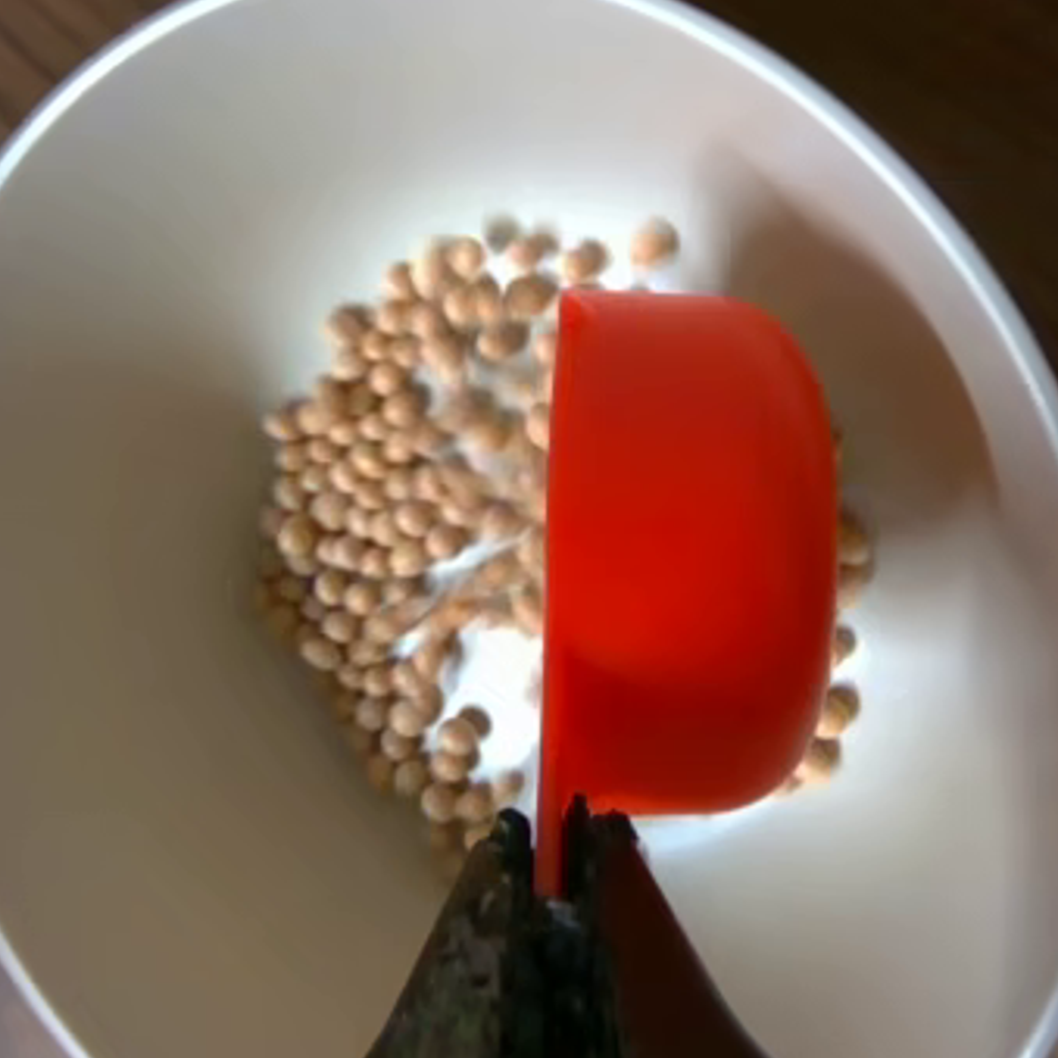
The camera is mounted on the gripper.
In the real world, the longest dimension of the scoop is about 5.4 centimetres.
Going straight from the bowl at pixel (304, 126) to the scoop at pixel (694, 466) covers 7.7 centimetres.
